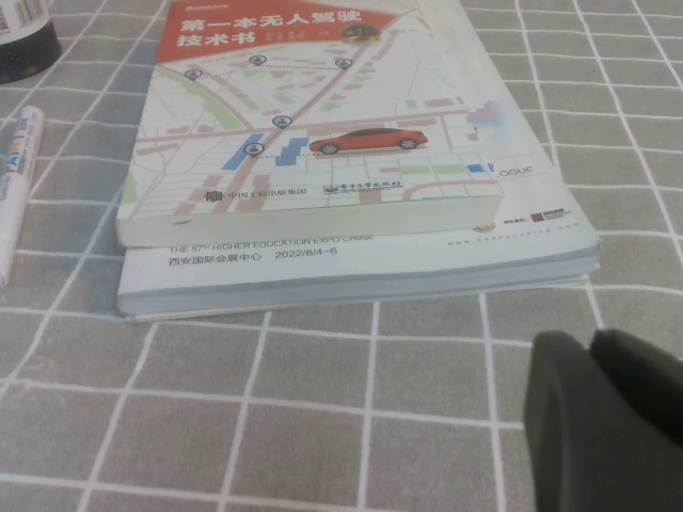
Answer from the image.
What's the camera depth reading for the map book at pixel (330, 140)? Tell me briefly.
It's roughly 32.7 centimeters from the lens.
Give me the range from the camera to pixel (650, 296). Tell me briefly.
That's 29.4 centimeters.
Give an estimate of the distance between the map book at pixel (330, 140) and pixel (581, 397). Tell me briefly.
My estimate is 25.3 centimeters.
is pixel (581, 397) further away than 4 centimeters from cam
(yes/no)
Yes
Pixel (93, 176) from pixel (549, 128), distance? Tell me briefly.
27.0 centimeters or so.
How far into the scene is pixel (549, 128), counting from the camera? Tell me briefly.
That's 39.6 centimeters.
